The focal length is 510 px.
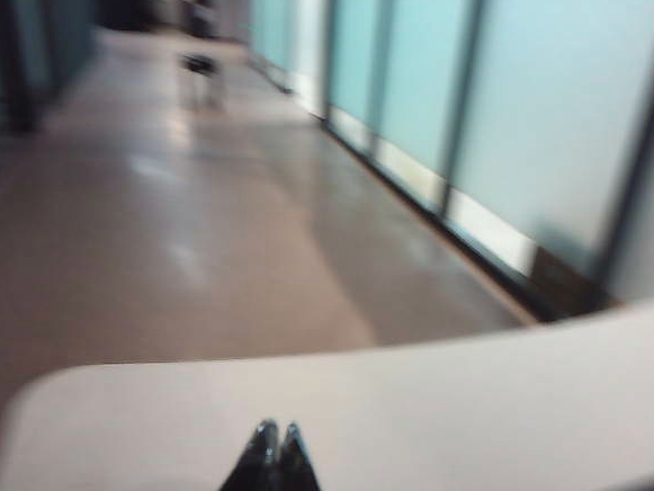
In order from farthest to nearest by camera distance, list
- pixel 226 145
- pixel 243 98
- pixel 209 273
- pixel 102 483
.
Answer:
pixel 243 98
pixel 226 145
pixel 209 273
pixel 102 483

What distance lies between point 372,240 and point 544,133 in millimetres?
1002

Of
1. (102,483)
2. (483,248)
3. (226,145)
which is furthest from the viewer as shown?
(226,145)

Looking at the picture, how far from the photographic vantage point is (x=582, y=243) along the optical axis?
192.1 centimetres

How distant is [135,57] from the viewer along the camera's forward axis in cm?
700.1

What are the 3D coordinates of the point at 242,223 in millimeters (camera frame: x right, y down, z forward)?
(-459, -120, 2778)

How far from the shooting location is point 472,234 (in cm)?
265.5

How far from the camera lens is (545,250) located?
2129 mm

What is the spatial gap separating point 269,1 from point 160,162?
13.898 feet

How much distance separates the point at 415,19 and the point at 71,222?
2297mm

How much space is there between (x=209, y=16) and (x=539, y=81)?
6627 millimetres

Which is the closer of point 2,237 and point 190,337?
point 190,337

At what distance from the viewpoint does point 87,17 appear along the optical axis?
19.864ft

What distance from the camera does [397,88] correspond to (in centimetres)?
344.2

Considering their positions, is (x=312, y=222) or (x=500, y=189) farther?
(x=312, y=222)

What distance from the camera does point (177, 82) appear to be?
6.234 metres

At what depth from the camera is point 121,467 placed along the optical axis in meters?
0.335

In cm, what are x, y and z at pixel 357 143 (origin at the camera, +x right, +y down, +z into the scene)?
(25.7, -86.4, 431.3)

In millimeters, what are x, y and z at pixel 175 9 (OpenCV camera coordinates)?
(-2206, -3428, 7438)

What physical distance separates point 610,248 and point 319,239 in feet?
4.472

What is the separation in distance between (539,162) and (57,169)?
2.870 m

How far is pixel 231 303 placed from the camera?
2.033 m

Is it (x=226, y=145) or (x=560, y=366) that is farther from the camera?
(x=226, y=145)
